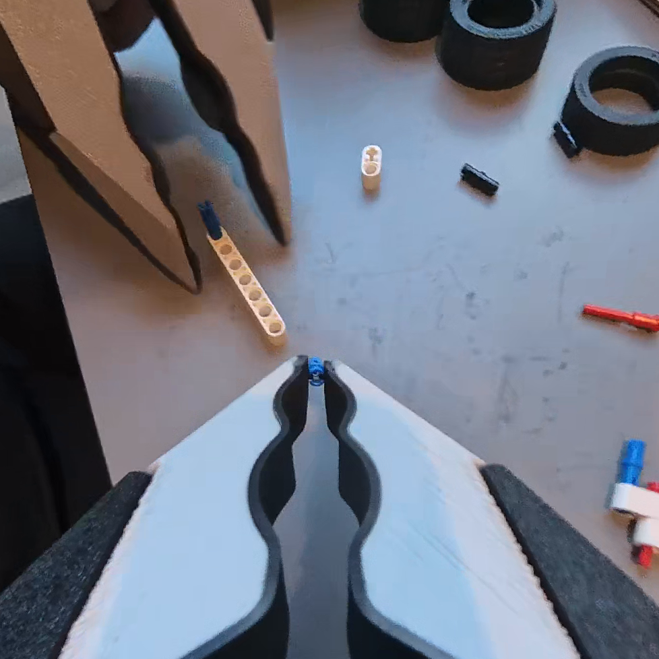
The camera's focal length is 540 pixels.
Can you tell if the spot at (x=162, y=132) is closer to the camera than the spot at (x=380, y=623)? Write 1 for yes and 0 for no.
0
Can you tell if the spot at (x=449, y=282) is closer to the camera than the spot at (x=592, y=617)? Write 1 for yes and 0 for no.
0
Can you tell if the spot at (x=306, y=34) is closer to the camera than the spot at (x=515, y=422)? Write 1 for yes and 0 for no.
0
